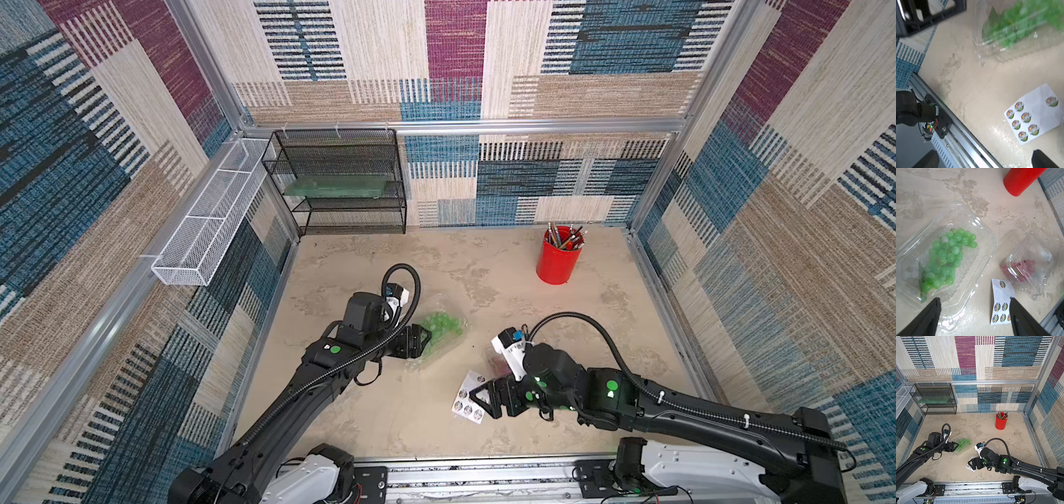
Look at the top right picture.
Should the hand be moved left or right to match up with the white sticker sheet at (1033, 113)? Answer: right
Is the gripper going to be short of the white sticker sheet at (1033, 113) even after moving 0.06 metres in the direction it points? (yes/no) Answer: yes
